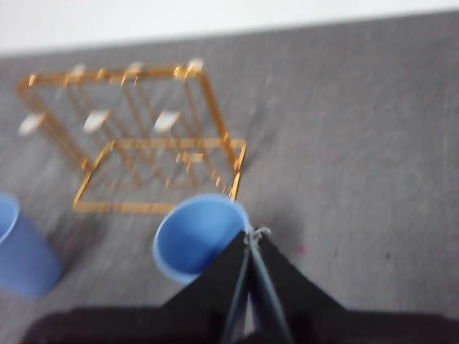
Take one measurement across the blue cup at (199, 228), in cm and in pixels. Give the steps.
Physical span ≈ 8.4 cm
Edge pixels: (158, 268), (230, 200)
Apparent span = √((230 − 158)² + (268 − 200)²) = 99 px
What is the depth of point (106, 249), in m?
0.45
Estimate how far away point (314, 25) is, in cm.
72.8
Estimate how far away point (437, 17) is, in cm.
66.5
